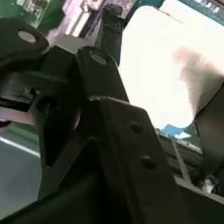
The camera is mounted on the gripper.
The cpu near (175,68) closer than pixel (101,162)?
=> no
How far off is pixel (100,8) from whoever took this picture?
=> 204 mm
Distance of pixel (180,96) from the lens?
=> 152 mm
What depth does the camera see pixel (18,28) at?
=> 108 mm
